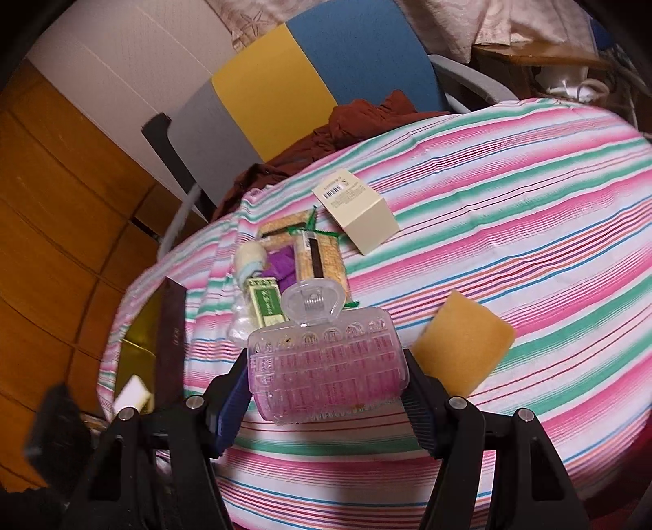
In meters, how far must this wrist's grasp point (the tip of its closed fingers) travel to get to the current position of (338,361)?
0.03

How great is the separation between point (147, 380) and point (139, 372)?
0.07 metres

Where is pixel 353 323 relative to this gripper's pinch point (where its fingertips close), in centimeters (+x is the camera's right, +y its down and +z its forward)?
(1.1, -2.0, -2.1)

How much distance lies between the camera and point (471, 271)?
0.20 meters

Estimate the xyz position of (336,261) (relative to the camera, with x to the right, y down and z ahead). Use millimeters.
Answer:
(11, -25, 265)

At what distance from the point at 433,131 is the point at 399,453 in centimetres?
40.2

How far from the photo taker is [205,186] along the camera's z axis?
1.06 m

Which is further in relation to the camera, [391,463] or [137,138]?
[137,138]

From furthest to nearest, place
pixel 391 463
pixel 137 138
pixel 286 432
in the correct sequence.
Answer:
1. pixel 137 138
2. pixel 286 432
3. pixel 391 463

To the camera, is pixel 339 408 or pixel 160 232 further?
pixel 160 232

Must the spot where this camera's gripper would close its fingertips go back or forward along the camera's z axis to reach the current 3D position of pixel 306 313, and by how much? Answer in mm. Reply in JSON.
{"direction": "back", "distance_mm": 19}

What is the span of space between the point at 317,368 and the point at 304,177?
395 mm

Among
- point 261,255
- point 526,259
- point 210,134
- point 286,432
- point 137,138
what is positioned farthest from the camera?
point 137,138

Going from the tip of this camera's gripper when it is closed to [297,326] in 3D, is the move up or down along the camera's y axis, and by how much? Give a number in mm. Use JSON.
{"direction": "up", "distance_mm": 19}

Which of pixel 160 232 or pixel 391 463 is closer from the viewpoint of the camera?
pixel 391 463

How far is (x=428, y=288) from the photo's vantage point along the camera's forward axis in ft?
0.70

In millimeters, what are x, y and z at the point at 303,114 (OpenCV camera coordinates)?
(-81, -620, 754)

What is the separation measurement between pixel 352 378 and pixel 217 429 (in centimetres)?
5.5

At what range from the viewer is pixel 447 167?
26.8cm

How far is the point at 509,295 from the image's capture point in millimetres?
168

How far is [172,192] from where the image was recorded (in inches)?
55.95

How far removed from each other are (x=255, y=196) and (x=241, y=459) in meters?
0.48

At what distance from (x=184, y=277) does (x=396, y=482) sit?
21.46 inches

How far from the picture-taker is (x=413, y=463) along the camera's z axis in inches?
5.61

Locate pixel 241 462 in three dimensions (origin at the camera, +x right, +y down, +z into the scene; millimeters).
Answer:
(-90, 190, 207)

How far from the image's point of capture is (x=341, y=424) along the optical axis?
0.19 m

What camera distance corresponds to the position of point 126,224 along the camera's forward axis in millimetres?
1080
